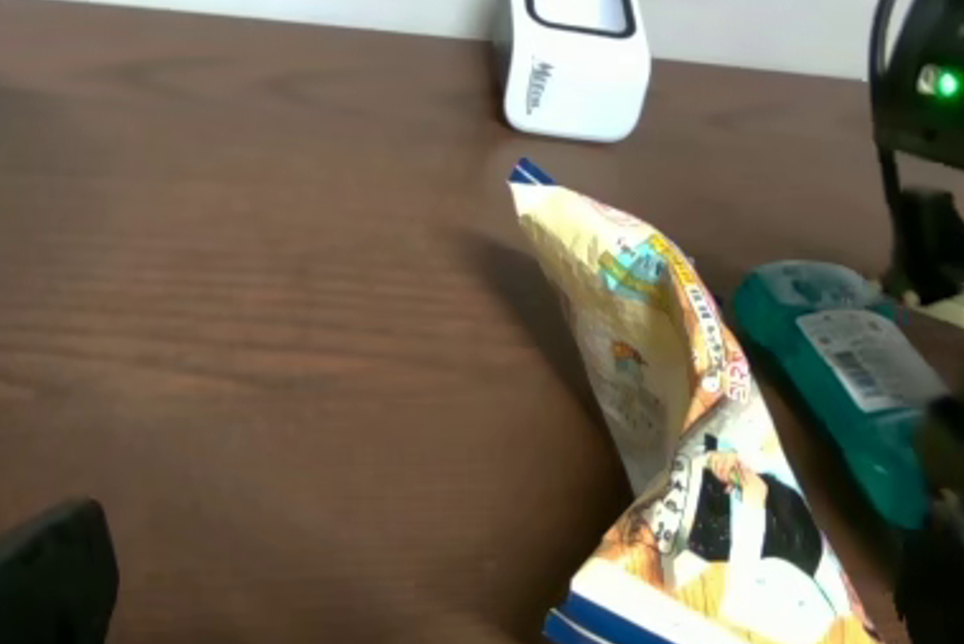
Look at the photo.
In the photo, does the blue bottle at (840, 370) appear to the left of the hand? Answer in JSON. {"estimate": false}
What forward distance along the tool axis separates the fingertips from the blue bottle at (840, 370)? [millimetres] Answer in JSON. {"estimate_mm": 214}
